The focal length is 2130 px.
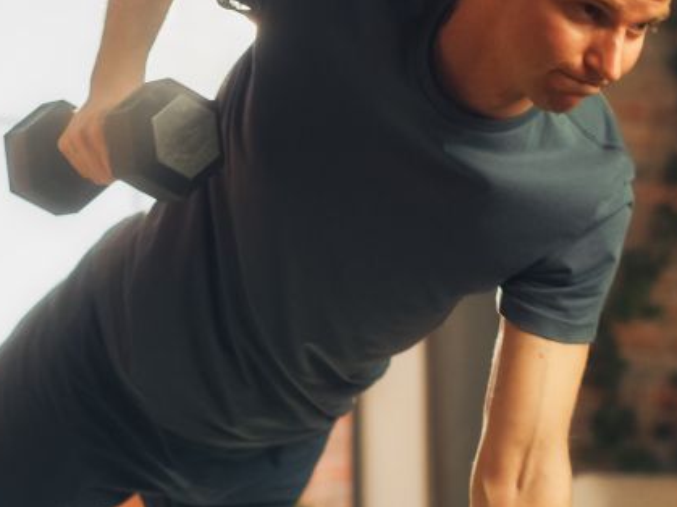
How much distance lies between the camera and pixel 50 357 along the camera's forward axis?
2251 mm

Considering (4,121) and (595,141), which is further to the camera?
(4,121)

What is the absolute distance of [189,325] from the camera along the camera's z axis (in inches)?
83.4

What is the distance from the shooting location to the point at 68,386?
2.24m

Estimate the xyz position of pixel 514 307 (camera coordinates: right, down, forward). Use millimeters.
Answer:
(173, 54, 2104)

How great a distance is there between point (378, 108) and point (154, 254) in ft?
1.06

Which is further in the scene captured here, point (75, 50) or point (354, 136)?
point (75, 50)

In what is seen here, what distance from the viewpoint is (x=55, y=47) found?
5.75m

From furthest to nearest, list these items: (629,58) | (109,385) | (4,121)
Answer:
(4,121), (109,385), (629,58)

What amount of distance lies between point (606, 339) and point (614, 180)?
12.5ft

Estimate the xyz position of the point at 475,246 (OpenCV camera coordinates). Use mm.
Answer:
(128, -7, 2000)

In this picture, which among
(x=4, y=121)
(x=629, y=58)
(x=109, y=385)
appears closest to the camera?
(x=629, y=58)

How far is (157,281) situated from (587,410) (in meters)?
3.85

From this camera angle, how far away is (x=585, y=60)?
1.83 meters

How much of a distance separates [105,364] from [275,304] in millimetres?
262

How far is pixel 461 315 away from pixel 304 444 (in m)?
3.21

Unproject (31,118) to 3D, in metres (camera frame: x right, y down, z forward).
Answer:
(-0.30, -0.13, 2.06)

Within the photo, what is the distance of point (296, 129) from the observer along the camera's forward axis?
6.57ft

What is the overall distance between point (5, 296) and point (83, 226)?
0.96 ft

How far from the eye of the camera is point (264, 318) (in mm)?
2069

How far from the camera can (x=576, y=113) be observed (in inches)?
81.1

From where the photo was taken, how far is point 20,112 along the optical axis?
222 inches
